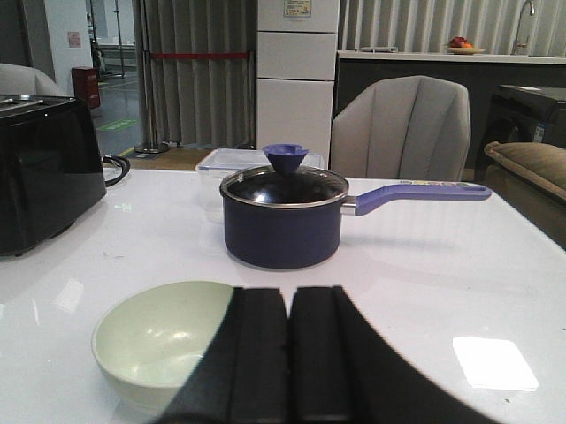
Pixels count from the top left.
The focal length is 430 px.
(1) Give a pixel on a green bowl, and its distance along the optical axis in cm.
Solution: (156,339), 42 centimetres
